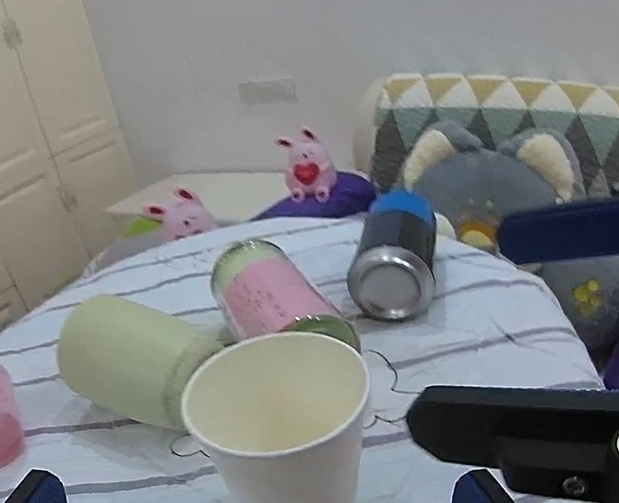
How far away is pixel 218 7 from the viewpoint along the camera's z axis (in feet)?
4.832

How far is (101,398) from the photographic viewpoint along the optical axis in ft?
0.881

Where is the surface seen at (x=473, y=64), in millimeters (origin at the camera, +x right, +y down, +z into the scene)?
(428, -498, 1098)

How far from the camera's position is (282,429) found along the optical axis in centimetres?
20.5

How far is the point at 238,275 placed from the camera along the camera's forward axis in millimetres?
320

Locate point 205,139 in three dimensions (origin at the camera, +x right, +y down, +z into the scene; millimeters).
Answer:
(-408, -465, 1833)

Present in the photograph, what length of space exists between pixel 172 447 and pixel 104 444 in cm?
5.3

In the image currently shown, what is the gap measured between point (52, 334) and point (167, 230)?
39.4 cm

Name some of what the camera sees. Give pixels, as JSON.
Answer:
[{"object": "white paper cup", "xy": [282, 440]}]

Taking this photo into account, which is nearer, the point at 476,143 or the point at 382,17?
the point at 476,143

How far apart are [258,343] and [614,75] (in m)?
1.126

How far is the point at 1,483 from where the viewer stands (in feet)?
0.784

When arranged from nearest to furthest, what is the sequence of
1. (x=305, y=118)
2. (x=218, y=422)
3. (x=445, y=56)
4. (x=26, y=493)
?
(x=26, y=493) → (x=218, y=422) → (x=445, y=56) → (x=305, y=118)

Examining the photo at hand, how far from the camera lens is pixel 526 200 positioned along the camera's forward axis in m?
0.800

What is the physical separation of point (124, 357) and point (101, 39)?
6.963 feet

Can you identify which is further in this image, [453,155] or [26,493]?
[453,155]

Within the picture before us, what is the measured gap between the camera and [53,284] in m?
1.914

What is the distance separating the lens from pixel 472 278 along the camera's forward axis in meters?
0.375
